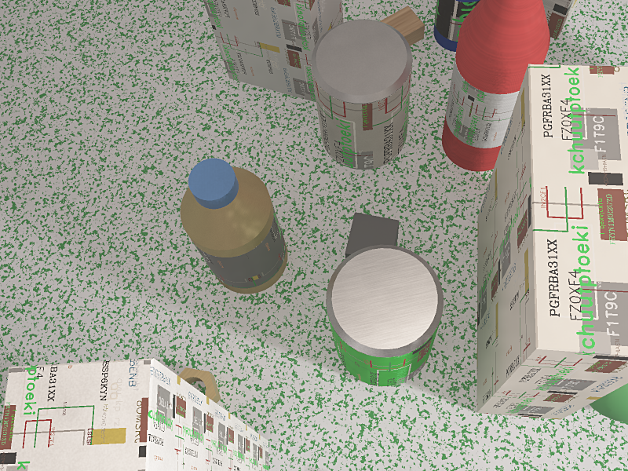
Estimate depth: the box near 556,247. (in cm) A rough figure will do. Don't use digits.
Thirty-four centimetres
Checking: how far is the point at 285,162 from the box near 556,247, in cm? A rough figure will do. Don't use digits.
Thirty-one centimetres
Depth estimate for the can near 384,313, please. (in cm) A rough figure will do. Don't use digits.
Forty-three centimetres
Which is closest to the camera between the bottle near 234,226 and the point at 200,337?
The bottle near 234,226
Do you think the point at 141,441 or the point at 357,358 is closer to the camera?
The point at 141,441
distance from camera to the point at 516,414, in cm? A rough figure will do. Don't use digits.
Fifty centimetres
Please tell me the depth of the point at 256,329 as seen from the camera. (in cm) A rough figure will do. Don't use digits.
Fifty-five centimetres
